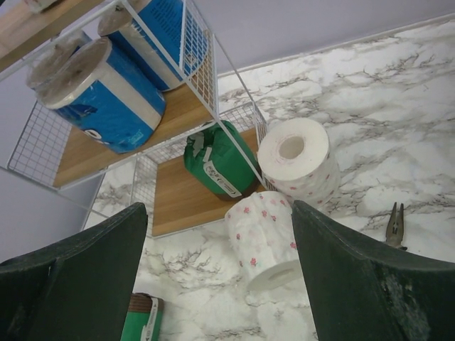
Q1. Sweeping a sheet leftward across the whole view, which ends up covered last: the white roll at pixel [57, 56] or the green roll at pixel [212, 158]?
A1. The white roll

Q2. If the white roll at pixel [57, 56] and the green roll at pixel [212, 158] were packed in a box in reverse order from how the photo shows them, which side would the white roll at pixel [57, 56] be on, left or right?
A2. Right

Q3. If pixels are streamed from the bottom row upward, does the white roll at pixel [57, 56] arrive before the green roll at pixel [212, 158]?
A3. No

